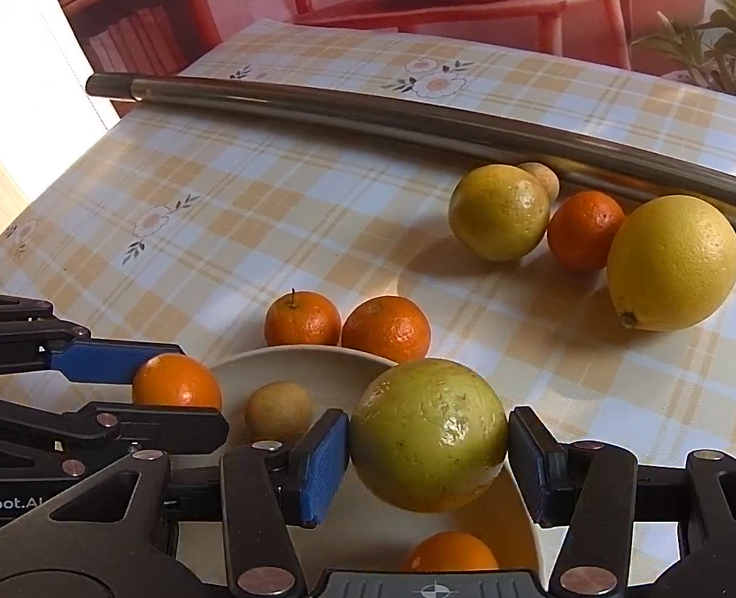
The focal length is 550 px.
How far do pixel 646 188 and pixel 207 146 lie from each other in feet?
1.06

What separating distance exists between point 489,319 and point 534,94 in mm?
194

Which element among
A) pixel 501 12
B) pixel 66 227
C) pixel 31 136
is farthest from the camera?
pixel 31 136

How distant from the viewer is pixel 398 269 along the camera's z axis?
0.28 m

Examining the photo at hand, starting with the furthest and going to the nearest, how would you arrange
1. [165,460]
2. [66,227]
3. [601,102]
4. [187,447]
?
[66,227], [601,102], [187,447], [165,460]

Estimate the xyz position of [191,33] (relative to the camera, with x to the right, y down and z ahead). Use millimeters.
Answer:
(-235, -338, 623)

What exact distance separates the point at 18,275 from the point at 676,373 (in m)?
0.46

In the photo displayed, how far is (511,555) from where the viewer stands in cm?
15.8

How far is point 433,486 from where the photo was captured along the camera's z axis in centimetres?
12.0

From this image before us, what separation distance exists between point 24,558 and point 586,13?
0.73m

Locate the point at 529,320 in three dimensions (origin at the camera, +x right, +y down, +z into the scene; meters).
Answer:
(0.073, 0.010, 0.240)

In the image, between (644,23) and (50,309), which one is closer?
(50,309)

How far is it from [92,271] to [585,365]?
32.1 centimetres

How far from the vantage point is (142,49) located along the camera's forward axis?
2.083ft

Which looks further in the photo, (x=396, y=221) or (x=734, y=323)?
(x=396, y=221)

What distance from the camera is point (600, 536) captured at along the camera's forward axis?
65 millimetres

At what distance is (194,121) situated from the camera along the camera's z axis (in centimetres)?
44.7

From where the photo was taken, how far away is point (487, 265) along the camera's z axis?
26.6cm

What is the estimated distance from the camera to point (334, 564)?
0.19 meters

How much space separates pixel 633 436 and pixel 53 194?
50.2cm

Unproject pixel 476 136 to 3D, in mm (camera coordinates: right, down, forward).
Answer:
(60, -92, 297)

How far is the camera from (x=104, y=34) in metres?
0.61

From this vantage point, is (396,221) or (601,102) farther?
(601,102)
